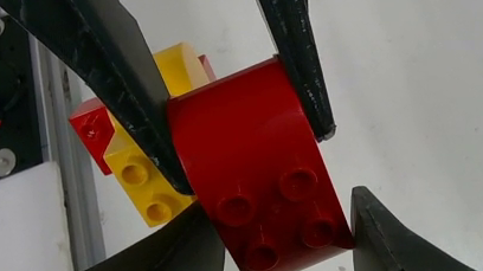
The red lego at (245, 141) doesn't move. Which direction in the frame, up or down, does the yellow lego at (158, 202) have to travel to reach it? up
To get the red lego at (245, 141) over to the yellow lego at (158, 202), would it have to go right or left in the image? left
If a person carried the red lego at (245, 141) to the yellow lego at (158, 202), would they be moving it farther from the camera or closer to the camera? farther
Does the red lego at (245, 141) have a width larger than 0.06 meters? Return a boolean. false
